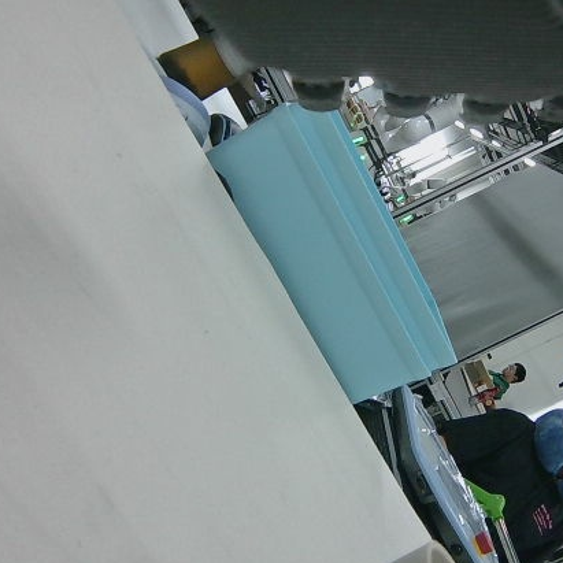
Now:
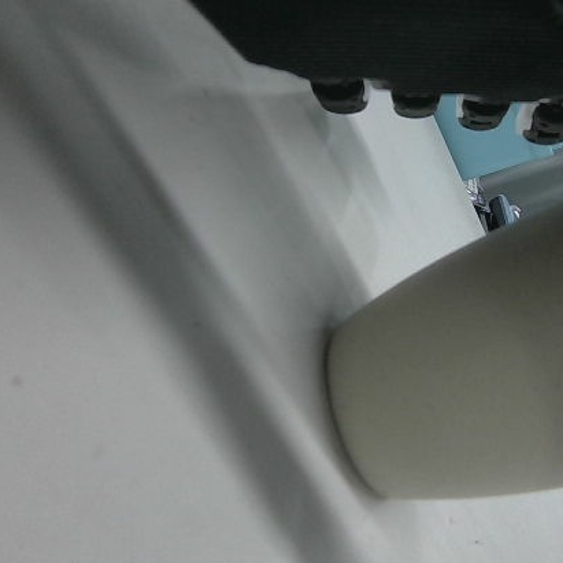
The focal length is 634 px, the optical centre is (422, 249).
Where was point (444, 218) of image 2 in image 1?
[323, 476]
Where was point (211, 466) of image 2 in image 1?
out of view
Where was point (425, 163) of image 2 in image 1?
[304, 425]
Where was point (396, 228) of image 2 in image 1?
[263, 533]
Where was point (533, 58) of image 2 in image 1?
on the gripper
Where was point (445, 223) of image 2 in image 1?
[324, 481]
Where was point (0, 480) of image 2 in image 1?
out of view
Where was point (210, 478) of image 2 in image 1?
out of view
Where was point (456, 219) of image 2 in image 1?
[338, 465]
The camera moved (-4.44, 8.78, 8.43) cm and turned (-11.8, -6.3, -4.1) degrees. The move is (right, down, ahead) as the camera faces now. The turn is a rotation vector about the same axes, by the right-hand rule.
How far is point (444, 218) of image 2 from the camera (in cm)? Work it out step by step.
Match in image 1: (323, 476)
Lens distortion: small
Without the rotation = (323, 476) rotated by (11.8, 6.3, 4.1) degrees = (386, 331)
Disparity in y = 331 - 218 = 113 px
Pixels from centre = 331 - 249 = 82 px
Depth = (focal length × move down - pixels from centre × move ahead) / disparity = (634 × 8.78 - 82 × 8.43) / 113 = (5566.52 - 691.26) / 113 = 4875.26 / 113 = 43.1 cm
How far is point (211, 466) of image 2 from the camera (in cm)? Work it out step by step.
Match in image 1: out of view, so can't triangulate
Depth by eye ≈ 11.5 cm
